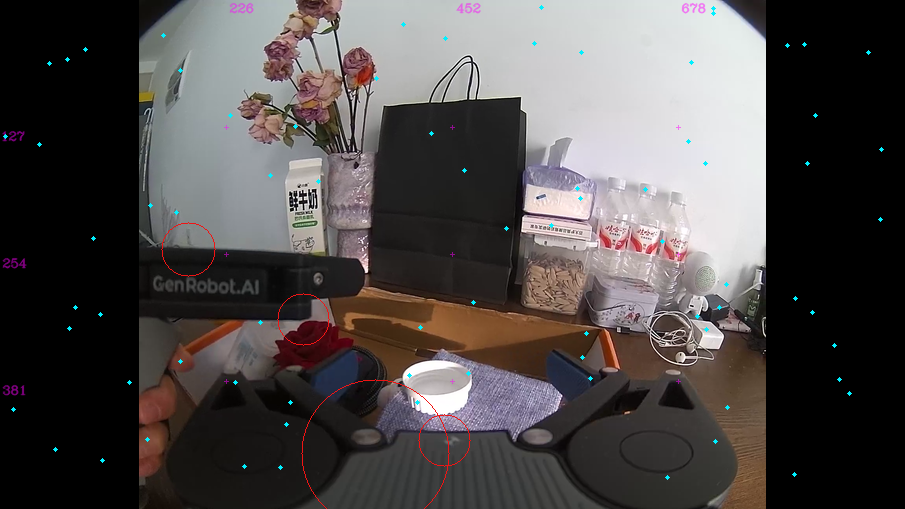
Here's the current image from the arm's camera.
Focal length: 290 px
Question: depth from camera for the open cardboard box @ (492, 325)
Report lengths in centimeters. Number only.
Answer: 28.6

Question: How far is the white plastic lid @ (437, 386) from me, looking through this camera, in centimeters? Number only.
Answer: 16.5

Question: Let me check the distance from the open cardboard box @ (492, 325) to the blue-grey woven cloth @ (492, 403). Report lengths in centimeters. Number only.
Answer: 12.7

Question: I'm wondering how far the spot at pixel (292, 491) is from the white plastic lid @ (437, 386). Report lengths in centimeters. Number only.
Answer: 13.4

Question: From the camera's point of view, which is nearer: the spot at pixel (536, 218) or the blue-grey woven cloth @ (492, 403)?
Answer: blue-grey woven cloth @ (492, 403)

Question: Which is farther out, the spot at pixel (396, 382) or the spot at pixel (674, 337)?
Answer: spot at pixel (674, 337)

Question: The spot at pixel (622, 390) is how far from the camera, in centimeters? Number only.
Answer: 7.4

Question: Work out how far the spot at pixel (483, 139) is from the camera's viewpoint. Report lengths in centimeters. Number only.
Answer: 40.3

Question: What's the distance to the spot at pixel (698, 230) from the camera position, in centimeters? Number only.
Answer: 40.7

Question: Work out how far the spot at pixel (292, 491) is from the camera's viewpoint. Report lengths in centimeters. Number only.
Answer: 3.4

